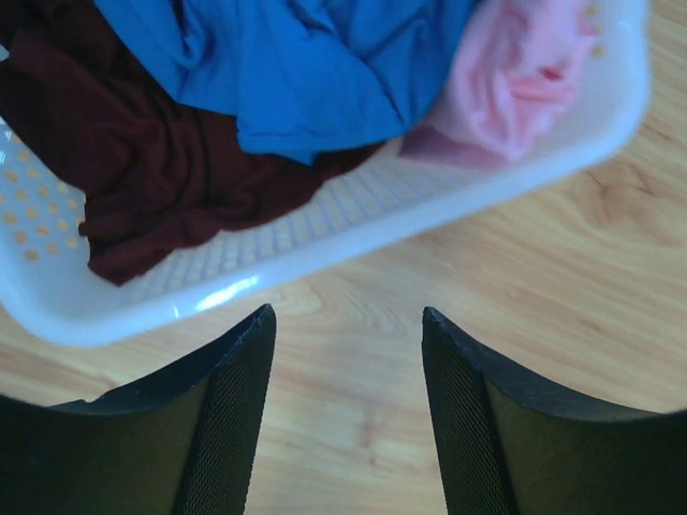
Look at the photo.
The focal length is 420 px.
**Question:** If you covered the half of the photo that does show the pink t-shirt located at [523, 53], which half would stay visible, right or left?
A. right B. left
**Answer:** B

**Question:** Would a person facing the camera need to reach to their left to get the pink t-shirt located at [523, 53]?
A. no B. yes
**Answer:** B

